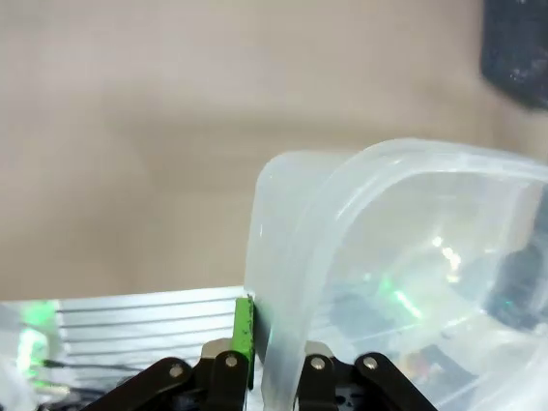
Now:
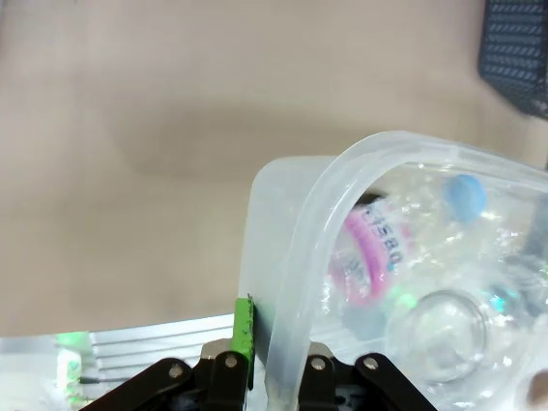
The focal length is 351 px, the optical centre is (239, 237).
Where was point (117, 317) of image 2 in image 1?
[75, 290]
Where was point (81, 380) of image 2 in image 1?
[47, 364]
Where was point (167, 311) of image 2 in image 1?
[129, 288]
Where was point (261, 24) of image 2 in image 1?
out of view
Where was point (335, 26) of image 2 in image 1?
out of view
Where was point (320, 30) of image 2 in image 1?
out of view
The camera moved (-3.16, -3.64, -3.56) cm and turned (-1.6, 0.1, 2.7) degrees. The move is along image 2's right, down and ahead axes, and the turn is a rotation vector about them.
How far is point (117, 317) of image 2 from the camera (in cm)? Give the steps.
In image 1: (75, 290)
Lens distortion: too large to triangulate
Depth ≈ 37.3 cm
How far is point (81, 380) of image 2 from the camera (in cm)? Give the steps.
In image 1: (47, 364)
Lens distortion: too large to triangulate
Depth ≈ 51.8 cm
